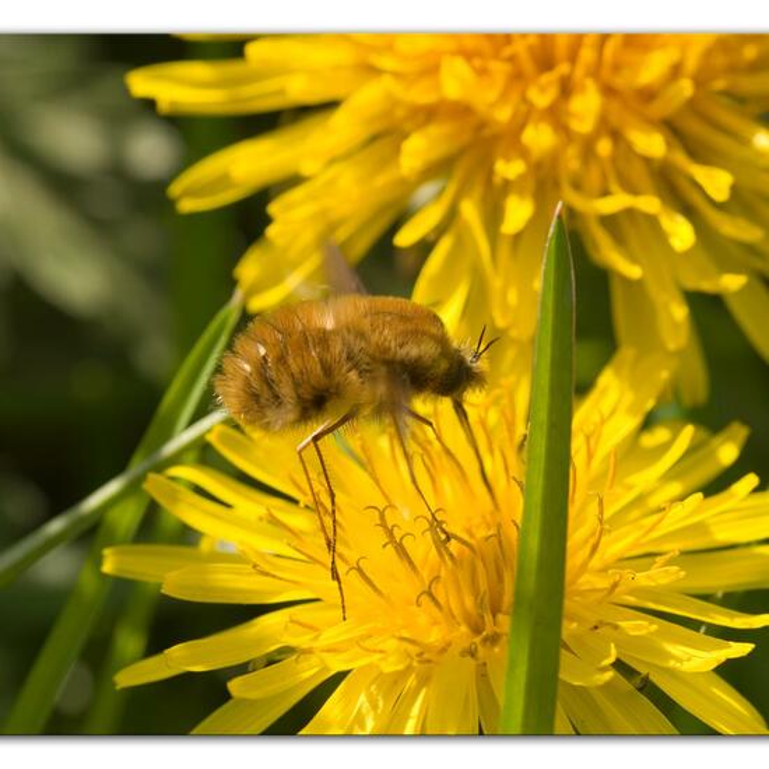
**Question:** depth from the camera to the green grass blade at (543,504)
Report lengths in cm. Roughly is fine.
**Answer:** 10 cm

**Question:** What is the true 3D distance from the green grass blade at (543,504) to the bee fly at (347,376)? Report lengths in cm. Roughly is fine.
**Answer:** 1 cm

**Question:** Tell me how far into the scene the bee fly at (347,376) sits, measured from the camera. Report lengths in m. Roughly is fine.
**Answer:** 0.10 m

